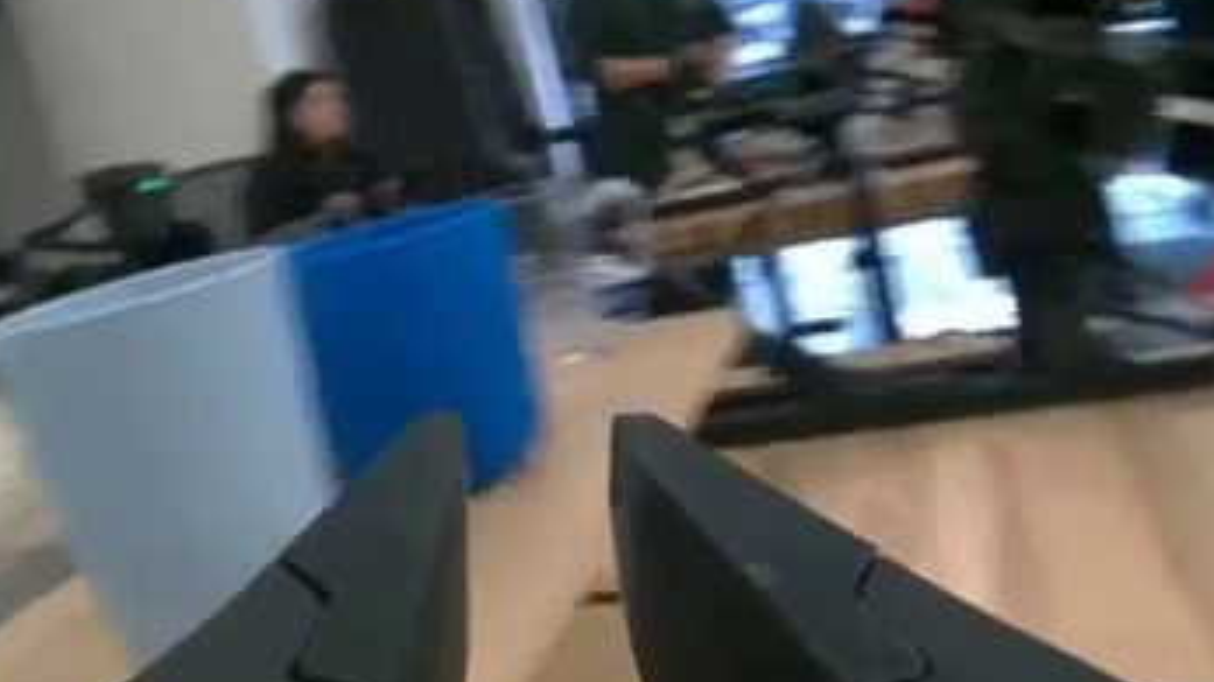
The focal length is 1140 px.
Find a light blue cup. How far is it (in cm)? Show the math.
Location: (155, 372)
Endpoints: (54, 497), (316, 410)
Apparent size = √((316 − 54)² + (497 − 410)²) = 276 px
Actual size ≈ 6.5 cm
Depth = focal length × actual size / apparent size = 1140 × 6.5 / 276 = 26.8 cm
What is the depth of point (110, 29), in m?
4.656
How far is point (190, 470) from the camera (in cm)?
26.3
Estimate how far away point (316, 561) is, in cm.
7.4
